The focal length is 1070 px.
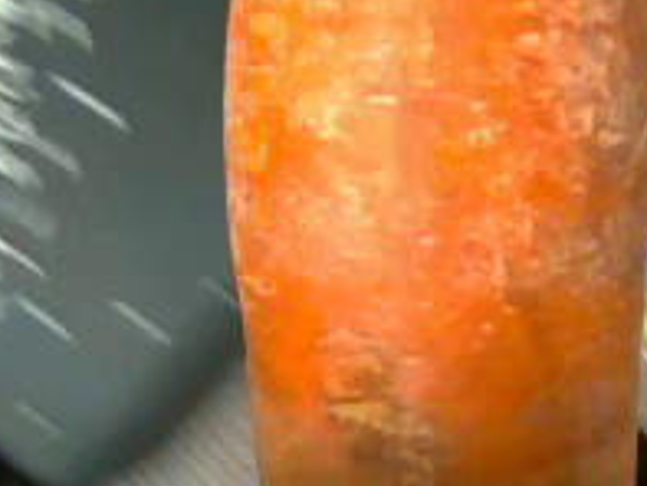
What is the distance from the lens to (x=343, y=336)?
0.221 ft

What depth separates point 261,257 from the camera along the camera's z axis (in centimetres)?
7.1

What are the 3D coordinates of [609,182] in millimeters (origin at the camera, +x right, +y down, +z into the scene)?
(18, -4, 66)

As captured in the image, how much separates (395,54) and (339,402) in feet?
0.073

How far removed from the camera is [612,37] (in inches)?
2.59

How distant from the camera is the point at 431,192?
6.3 cm

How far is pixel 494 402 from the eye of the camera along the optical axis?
66 millimetres

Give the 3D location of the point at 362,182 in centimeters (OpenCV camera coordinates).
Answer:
(0.3, -0.4, 6.4)

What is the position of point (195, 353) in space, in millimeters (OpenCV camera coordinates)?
(-29, 26, 253)

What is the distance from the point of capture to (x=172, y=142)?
0.816 feet

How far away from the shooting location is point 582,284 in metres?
0.066

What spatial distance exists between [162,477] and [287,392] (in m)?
0.195

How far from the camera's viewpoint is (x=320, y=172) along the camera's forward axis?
0.215 feet

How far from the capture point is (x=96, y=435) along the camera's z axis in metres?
0.256
